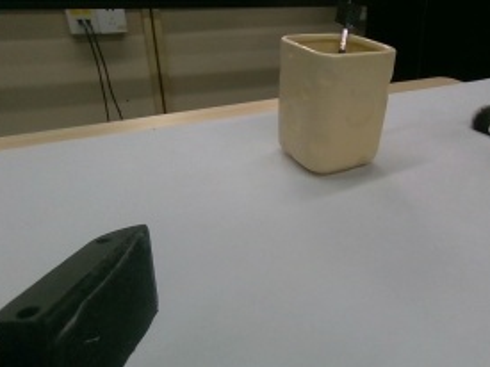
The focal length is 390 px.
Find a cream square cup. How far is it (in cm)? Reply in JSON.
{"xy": [334, 84], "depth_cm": 30.8}
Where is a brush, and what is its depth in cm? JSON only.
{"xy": [489, 122], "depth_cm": 46.4}
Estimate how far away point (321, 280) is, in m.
0.246
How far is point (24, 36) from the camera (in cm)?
115.7
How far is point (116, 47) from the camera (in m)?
1.313
